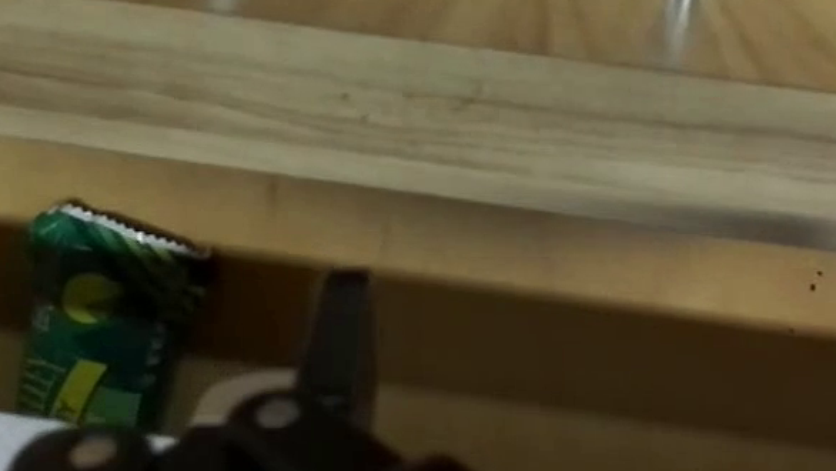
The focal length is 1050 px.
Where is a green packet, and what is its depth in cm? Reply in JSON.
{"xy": [100, 321], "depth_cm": 28.6}
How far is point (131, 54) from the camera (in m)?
0.158
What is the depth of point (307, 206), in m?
0.286
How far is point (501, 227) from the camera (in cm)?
28.4
